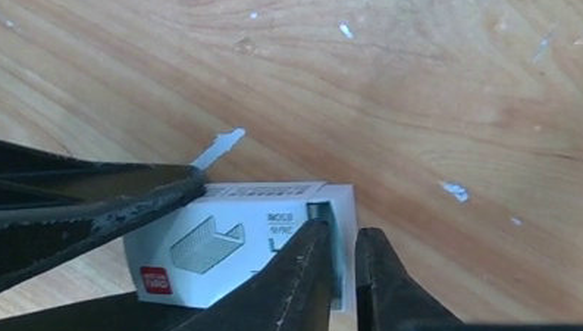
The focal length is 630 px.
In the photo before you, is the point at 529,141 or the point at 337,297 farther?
the point at 337,297

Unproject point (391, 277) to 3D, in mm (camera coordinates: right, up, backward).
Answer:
(17, -19, -105)

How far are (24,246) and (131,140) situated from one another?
0.062 metres

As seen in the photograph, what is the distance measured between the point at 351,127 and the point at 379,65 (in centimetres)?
1.7

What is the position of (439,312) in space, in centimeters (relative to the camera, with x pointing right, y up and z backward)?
(2.2, -2.1, -9.0)

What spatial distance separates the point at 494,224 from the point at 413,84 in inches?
1.51

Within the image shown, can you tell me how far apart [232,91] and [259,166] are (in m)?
0.021

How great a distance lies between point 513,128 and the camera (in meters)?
0.138

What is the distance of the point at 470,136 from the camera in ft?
0.468

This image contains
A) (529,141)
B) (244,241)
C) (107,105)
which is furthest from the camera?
(107,105)

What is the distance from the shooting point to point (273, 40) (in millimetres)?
159

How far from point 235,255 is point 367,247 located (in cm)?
4.7

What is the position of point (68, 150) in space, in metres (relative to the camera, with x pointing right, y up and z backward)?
(-0.066, 0.005, -0.198)

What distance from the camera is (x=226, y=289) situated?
165mm

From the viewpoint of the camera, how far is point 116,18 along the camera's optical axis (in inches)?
7.02

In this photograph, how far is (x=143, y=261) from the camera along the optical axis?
0.173 metres

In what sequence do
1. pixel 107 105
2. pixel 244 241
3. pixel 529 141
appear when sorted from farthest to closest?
pixel 107 105 → pixel 244 241 → pixel 529 141

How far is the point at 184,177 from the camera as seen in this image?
167 mm

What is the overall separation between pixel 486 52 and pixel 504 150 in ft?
0.075

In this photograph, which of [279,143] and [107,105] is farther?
[107,105]

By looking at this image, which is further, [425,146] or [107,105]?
[107,105]

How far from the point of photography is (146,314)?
17.4cm

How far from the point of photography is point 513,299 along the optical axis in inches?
5.83
